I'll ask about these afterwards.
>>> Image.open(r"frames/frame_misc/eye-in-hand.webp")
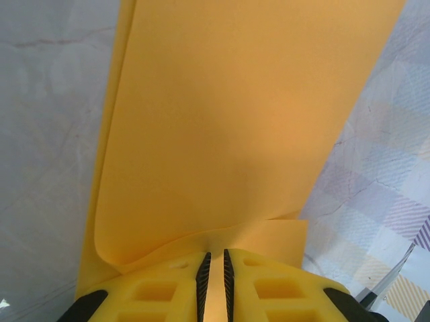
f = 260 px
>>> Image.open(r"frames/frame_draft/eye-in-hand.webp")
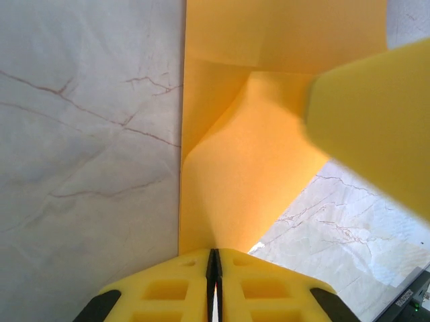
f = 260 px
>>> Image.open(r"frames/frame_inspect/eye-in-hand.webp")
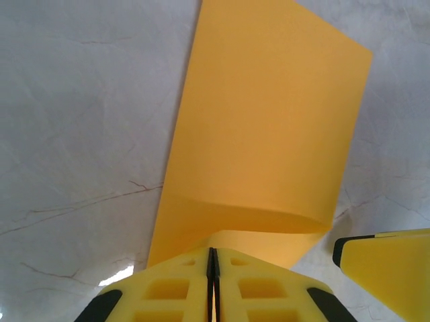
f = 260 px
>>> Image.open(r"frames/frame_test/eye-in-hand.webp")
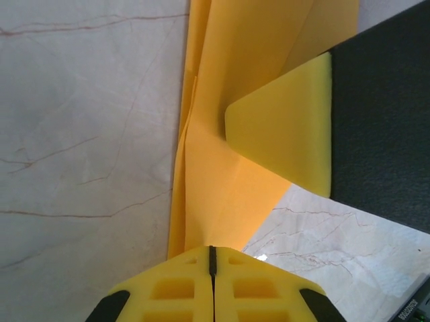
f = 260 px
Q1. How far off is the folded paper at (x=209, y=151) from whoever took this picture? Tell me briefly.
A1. It's 3.6 inches away.

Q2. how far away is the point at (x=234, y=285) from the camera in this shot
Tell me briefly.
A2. The depth is 2.7 inches.

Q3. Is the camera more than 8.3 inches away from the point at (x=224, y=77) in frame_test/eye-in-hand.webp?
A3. No

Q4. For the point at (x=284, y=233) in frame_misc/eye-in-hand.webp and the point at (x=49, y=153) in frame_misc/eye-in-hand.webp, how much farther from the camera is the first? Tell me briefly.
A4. The point at (x=284, y=233) in frame_misc/eye-in-hand.webp is 3.0 inches farther back.

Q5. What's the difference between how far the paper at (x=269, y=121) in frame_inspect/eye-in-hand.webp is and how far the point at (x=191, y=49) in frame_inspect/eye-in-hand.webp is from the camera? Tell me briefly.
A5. My estimate is 0.8 inches.

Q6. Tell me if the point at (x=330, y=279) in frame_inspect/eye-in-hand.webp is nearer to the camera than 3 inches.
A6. No

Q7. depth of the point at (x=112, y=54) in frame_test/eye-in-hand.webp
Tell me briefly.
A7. Maybe 2.7 inches.

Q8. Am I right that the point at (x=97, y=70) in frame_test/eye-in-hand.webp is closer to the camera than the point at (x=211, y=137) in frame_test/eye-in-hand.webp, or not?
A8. Yes

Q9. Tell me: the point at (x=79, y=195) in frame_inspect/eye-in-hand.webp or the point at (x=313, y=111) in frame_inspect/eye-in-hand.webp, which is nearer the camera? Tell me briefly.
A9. The point at (x=79, y=195) in frame_inspect/eye-in-hand.webp is the nearer one.

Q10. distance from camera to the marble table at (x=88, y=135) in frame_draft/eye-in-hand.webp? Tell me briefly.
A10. About 2.3 inches.

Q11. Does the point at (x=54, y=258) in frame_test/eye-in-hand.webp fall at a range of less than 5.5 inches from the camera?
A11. Yes

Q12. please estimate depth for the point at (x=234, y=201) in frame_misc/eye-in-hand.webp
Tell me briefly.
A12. The camera is 3.6 inches from the point at (x=234, y=201) in frame_misc/eye-in-hand.webp.

